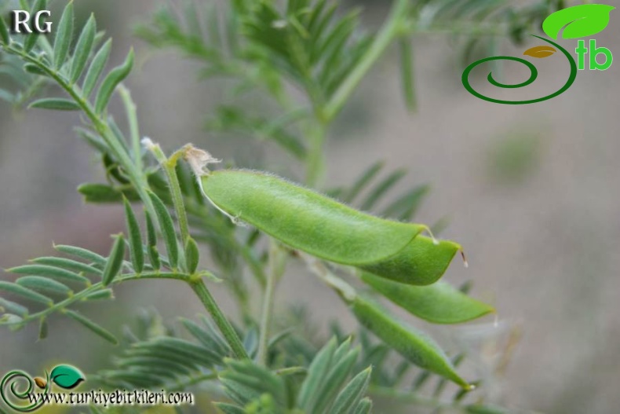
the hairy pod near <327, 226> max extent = 2.9 centimetres
